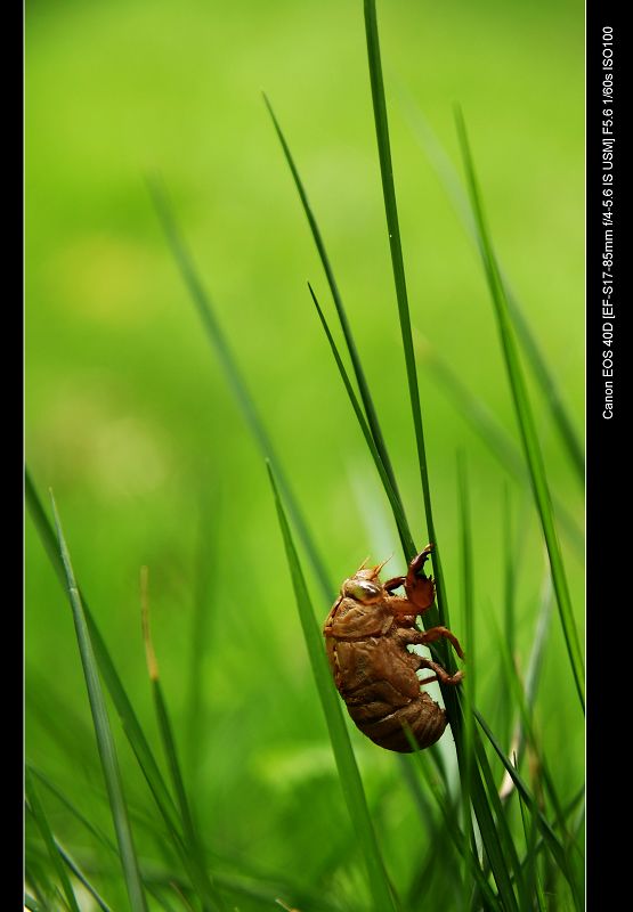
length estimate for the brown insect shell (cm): 3
